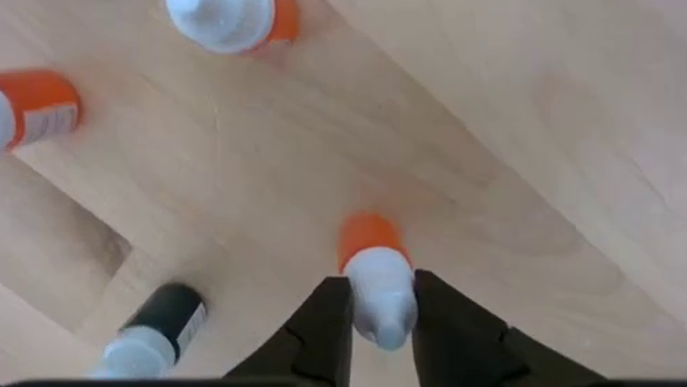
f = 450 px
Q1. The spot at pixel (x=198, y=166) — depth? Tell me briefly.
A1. Depth: 129 millimetres.

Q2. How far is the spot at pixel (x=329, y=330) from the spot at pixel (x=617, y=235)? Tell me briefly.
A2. Somewhere around 94 millimetres.

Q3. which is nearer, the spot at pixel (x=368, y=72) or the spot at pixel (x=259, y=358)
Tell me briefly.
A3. The spot at pixel (x=259, y=358).

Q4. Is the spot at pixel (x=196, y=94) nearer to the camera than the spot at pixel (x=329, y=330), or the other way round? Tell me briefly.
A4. the spot at pixel (x=329, y=330)

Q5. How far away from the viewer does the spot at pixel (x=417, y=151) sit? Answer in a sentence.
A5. It's 122 millimetres away.

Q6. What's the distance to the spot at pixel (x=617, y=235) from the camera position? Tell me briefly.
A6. Close to 123 millimetres.

